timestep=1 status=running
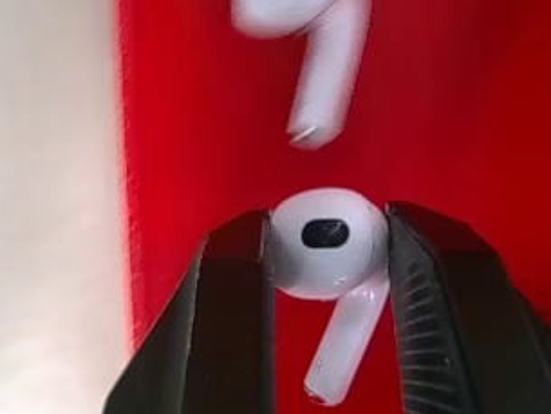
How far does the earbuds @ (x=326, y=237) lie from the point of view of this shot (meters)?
0.098
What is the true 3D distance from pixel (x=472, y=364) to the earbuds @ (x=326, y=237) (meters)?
0.037
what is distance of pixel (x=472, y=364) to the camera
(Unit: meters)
0.064
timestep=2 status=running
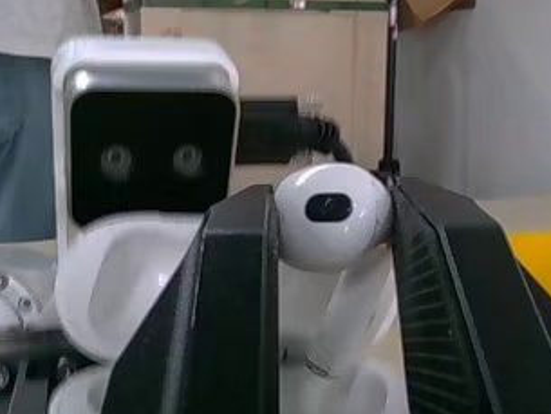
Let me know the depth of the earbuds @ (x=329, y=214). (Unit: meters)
0.094
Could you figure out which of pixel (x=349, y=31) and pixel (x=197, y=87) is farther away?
pixel (x=349, y=31)
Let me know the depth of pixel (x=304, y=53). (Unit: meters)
1.049
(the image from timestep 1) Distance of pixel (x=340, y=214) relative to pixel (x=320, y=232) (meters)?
0.004
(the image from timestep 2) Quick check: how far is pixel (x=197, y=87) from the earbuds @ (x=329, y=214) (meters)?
0.089
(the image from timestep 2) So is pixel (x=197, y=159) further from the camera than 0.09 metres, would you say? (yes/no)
yes
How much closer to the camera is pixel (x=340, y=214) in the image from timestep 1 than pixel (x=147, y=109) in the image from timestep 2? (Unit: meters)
0.075
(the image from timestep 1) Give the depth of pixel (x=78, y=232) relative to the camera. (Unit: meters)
0.126
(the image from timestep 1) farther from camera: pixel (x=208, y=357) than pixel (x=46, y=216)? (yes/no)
no
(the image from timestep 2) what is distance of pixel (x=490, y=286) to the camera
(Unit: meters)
0.069
